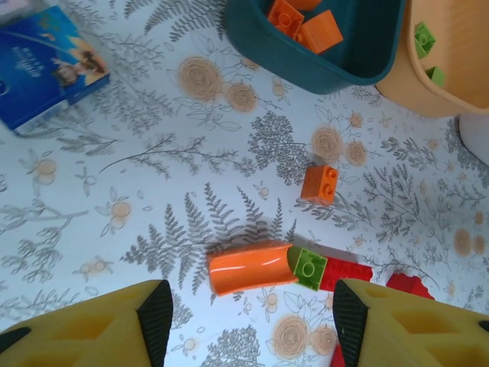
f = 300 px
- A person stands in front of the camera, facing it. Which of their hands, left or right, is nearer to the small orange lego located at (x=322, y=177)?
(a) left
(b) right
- (a)
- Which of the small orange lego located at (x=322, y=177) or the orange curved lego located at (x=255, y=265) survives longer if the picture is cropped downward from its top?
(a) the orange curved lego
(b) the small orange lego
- (a)
